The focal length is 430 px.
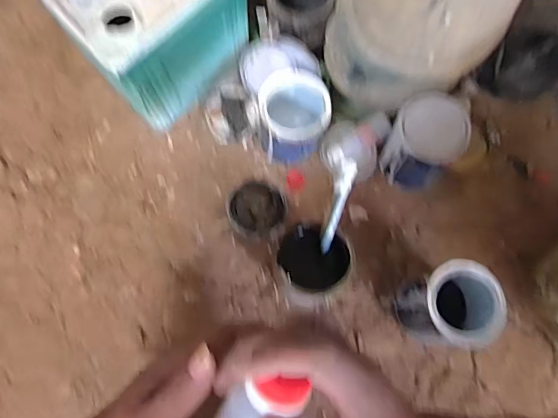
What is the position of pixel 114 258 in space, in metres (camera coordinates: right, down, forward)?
(-0.284, 0.085, 0.736)

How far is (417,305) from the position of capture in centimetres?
66.7

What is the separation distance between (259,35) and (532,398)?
768mm

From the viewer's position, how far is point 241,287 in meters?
0.74

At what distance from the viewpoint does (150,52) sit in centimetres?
55.2

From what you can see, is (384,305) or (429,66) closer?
(429,66)

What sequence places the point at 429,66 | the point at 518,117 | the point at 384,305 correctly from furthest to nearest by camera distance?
the point at 518,117 → the point at 384,305 → the point at 429,66

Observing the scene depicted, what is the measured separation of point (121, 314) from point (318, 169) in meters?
0.42

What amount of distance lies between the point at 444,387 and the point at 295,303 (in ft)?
0.90

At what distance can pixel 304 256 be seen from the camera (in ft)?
2.17

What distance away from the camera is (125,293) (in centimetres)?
72.4

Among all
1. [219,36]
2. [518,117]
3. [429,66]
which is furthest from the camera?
[518,117]

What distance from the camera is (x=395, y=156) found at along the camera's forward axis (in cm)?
72.0

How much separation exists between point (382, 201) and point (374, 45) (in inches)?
11.83

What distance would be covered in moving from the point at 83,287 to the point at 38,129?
300 millimetres

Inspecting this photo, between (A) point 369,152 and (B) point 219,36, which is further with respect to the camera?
(A) point 369,152

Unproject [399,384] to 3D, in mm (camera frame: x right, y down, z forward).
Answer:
(195, 287, 716)

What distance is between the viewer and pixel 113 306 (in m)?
0.72

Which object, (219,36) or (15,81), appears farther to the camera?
(15,81)

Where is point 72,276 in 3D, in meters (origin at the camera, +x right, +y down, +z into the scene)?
(-0.357, 0.117, 0.729)

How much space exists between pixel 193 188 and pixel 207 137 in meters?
0.10

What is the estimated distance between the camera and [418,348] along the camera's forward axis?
73.0 centimetres

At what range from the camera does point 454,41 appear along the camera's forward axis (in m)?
0.54
